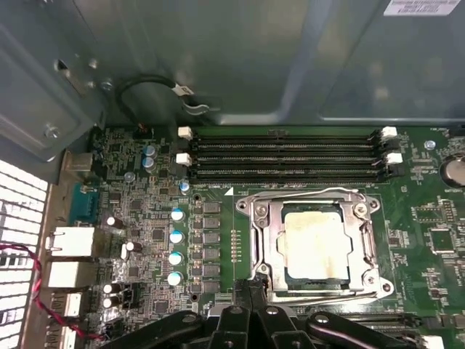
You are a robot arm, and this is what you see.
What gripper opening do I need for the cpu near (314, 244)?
Roughly 2.0 inches.
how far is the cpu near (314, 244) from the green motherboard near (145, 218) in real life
Roughly 4.6 inches.
